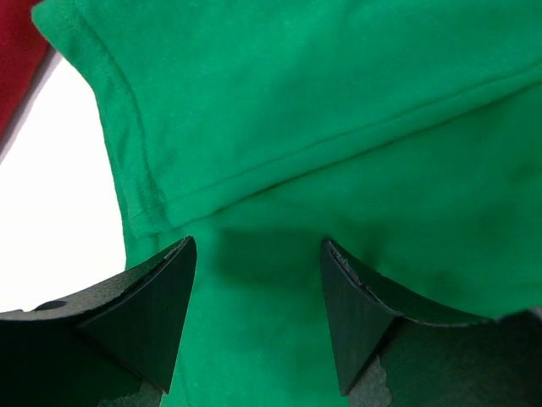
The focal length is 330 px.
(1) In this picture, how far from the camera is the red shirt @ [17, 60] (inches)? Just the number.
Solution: 6.8
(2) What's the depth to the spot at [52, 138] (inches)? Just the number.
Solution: 7.8
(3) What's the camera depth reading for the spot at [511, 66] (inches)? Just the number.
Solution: 4.4
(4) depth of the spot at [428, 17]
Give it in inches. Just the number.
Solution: 4.7
